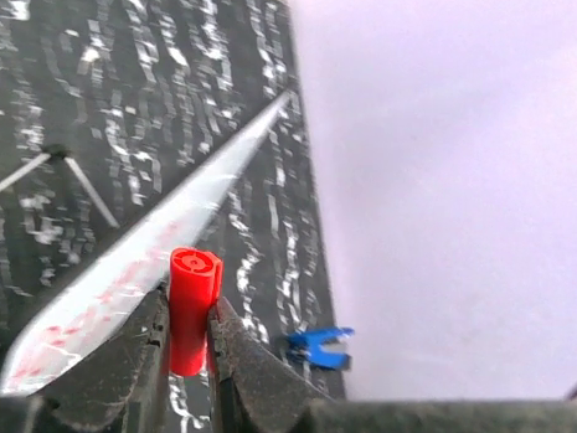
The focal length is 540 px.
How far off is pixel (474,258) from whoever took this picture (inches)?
31.3 inches
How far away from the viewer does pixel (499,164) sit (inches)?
31.0 inches
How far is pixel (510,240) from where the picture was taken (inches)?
30.5 inches
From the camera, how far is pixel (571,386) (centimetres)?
73.5 centimetres
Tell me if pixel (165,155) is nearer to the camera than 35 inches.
yes
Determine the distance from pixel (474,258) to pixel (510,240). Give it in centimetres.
5.1 centimetres
